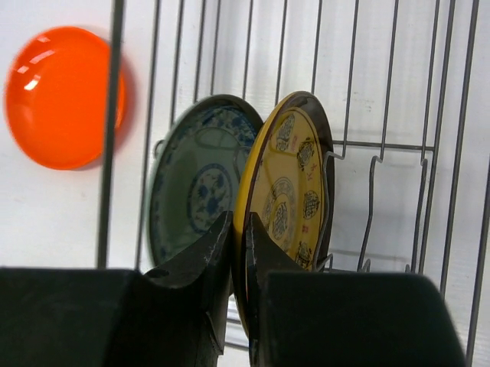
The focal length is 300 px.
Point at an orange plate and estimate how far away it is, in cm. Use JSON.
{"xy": [57, 82], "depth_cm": 33.2}
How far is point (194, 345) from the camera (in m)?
0.064
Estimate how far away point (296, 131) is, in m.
0.189
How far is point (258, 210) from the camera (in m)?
0.163
